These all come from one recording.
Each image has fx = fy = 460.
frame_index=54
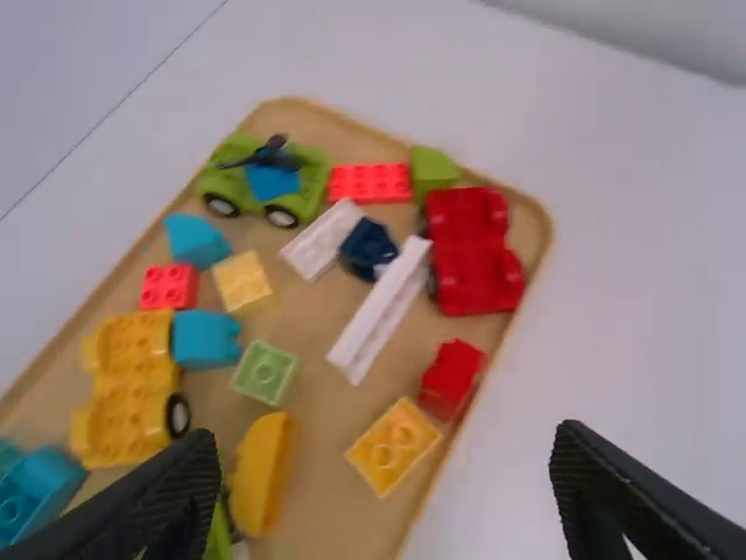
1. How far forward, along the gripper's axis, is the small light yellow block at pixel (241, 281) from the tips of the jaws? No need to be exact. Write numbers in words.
twenty-one centimetres
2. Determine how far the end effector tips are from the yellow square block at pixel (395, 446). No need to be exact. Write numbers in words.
eighteen centimetres
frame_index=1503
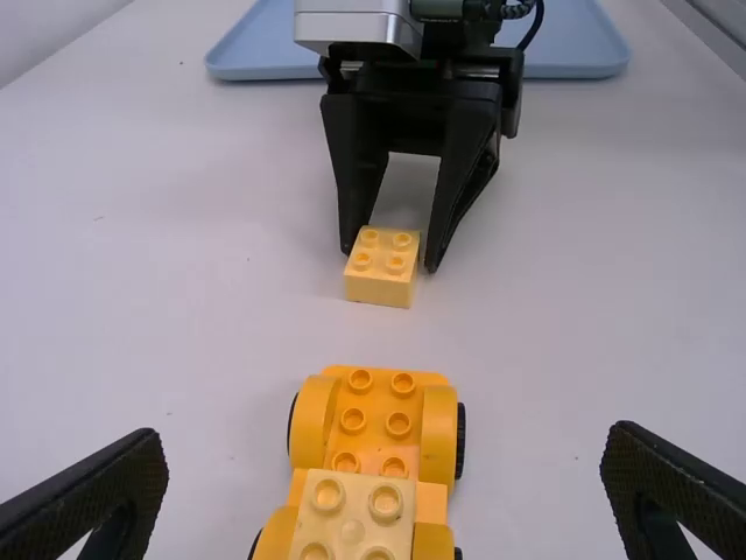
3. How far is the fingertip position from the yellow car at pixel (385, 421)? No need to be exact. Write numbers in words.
seven centimetres
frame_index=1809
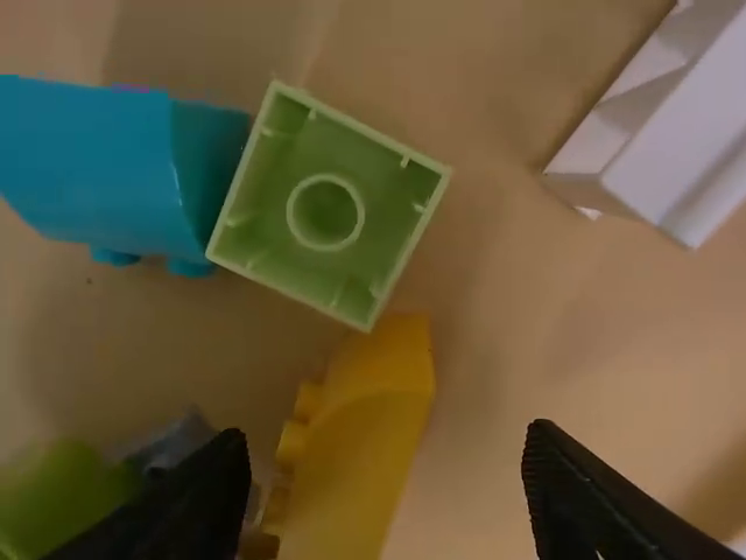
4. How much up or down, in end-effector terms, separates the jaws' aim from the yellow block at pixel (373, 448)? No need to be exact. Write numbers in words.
one centimetre up
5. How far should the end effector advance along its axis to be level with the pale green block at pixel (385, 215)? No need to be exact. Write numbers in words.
one centimetre
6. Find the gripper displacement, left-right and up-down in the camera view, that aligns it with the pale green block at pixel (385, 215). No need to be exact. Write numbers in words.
zero centimetres left, five centimetres up
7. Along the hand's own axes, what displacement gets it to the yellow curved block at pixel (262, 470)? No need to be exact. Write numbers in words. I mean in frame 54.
seven centimetres left, thirteen centimetres down, eleven centimetres forward
